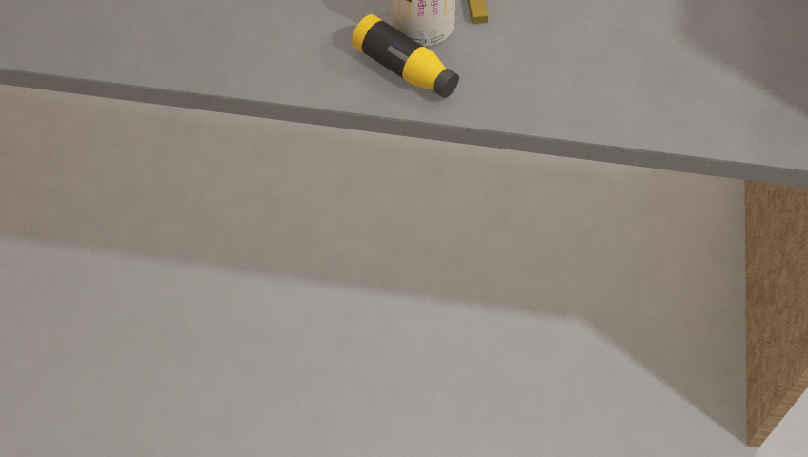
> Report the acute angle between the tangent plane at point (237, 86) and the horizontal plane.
around 0°
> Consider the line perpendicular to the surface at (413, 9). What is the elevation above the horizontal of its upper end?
around 0°
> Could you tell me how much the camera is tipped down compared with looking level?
around 58°
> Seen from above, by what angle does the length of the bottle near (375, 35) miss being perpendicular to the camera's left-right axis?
around 48°
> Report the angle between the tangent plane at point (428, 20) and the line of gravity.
around 0°
